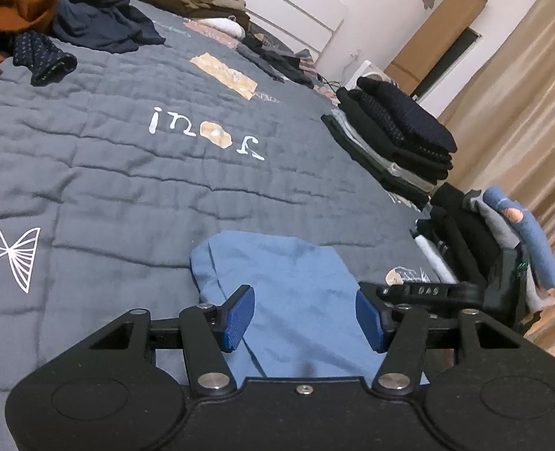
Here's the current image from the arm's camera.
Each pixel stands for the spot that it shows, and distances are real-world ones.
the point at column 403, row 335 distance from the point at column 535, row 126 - 168.6cm
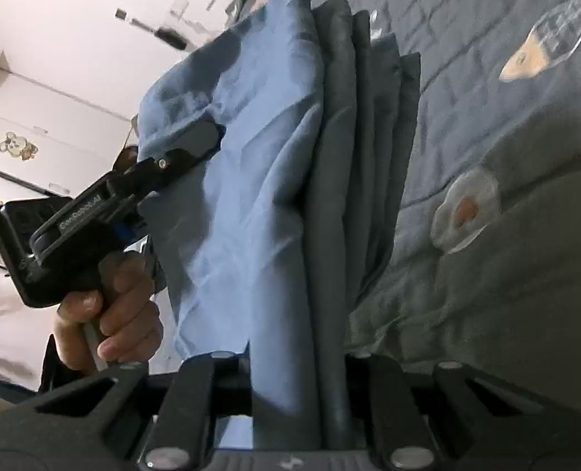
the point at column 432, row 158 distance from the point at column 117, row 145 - 246.4cm
